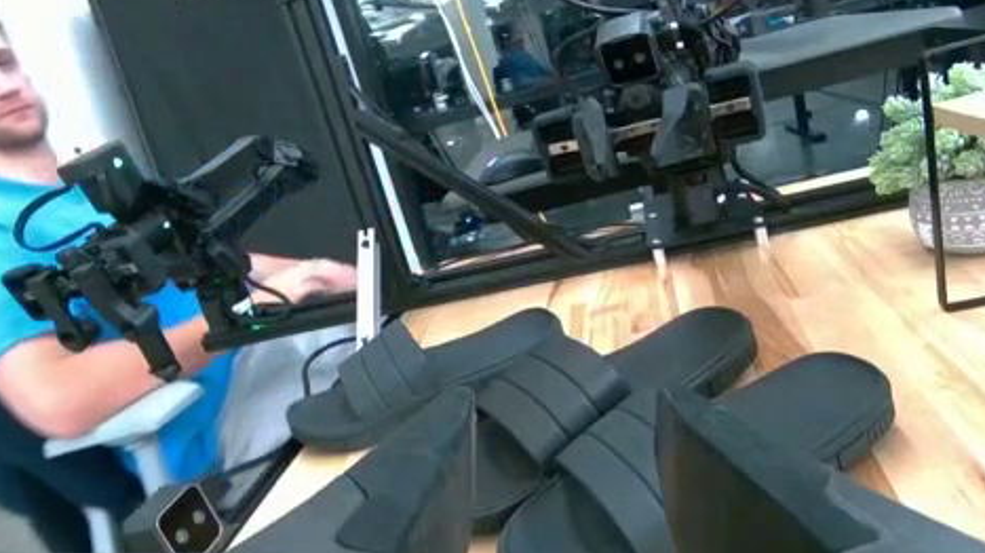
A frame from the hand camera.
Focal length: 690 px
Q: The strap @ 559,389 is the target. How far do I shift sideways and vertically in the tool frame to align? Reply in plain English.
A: Shift 2.0 cm to the right and 14.1 cm down.
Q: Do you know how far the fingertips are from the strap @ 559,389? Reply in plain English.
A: I estimate 30.6 cm.
